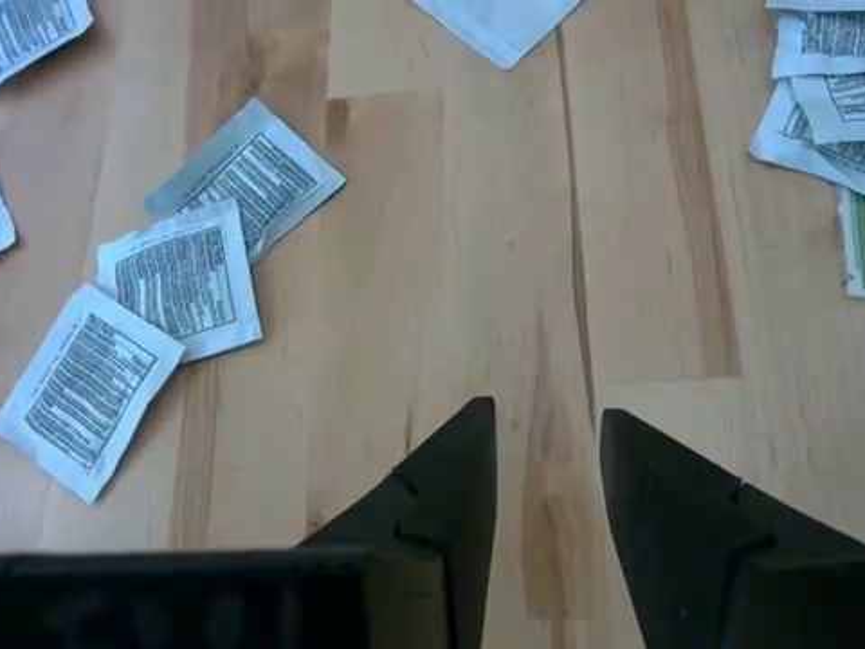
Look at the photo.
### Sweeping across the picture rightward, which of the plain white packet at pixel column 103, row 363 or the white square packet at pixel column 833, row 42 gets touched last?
the white square packet

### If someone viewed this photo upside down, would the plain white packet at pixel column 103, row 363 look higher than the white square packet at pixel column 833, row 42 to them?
yes

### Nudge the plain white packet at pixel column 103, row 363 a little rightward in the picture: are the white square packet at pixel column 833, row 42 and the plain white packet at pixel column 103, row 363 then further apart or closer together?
closer together

